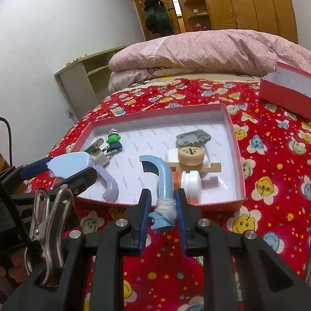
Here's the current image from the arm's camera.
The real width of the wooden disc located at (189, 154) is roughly 3.0cm.
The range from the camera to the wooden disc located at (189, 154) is 17.0cm.
